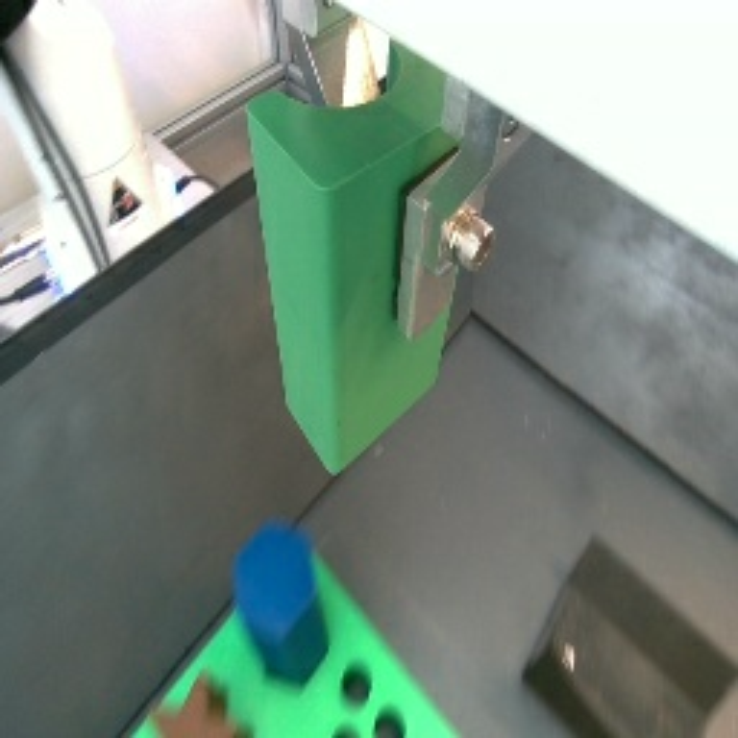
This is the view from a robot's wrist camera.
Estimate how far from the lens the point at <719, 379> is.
0.43 meters.
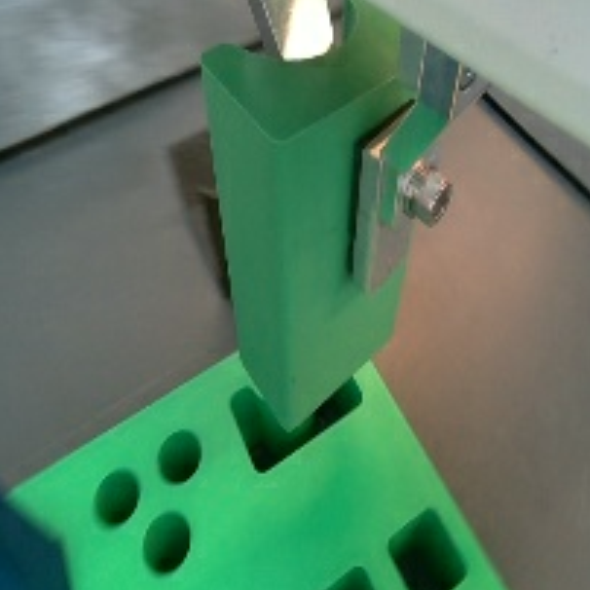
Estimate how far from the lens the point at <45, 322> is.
0.34 meters.
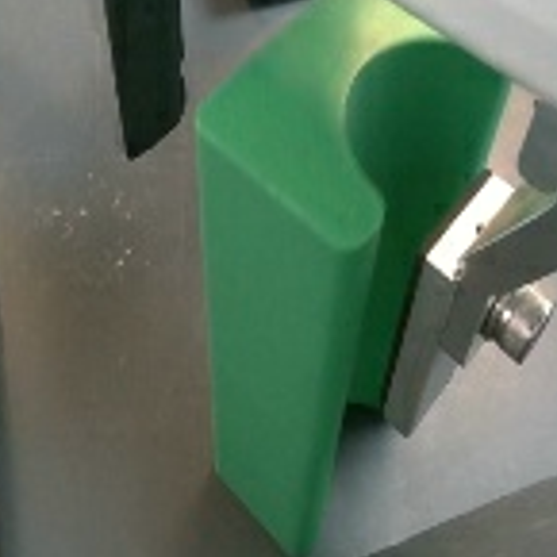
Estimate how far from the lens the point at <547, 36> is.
0.07 meters.
